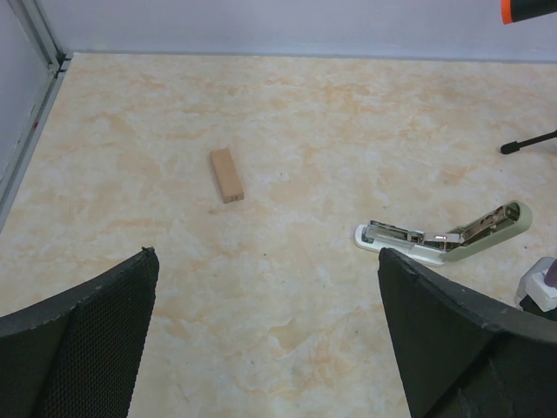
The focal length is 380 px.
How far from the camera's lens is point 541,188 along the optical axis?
0.511 metres

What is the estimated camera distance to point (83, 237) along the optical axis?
1.391ft

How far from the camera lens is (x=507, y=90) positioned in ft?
2.043

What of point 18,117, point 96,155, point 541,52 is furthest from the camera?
point 541,52

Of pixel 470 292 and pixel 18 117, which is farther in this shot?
pixel 18 117

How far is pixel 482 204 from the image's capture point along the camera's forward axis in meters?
0.489

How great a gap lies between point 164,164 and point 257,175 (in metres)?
0.124

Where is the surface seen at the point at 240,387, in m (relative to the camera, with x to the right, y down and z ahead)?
(-0.036, 0.167, 0.351)

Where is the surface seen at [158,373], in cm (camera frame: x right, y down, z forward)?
(-11.4, 15.6, 35.2)

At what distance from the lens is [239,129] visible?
0.533 m

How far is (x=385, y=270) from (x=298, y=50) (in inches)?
23.50

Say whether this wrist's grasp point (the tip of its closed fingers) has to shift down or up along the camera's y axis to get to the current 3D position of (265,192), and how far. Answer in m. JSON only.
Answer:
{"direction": "up", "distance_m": 0.040}

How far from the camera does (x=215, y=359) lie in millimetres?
362

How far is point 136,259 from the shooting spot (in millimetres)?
125

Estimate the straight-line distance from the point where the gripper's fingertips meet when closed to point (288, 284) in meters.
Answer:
0.269

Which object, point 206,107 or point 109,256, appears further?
point 206,107

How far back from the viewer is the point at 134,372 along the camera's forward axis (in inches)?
4.69

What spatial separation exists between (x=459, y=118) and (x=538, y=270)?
370 millimetres

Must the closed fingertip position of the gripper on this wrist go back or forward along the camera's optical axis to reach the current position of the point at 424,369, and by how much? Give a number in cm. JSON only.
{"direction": "back", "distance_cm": 4.2}

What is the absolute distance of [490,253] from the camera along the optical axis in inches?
17.67

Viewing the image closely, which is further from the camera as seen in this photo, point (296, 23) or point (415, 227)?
point (296, 23)

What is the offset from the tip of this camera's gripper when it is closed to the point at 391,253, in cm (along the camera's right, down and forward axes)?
(4.4, -0.3, -1.3)

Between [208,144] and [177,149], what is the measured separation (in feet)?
0.136

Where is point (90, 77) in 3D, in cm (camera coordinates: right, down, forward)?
(-29.4, -20.6, 57.7)

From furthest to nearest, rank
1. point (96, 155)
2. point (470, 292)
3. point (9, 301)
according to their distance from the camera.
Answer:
point (96, 155) → point (9, 301) → point (470, 292)

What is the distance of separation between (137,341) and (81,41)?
662 millimetres

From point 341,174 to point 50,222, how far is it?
1.188ft
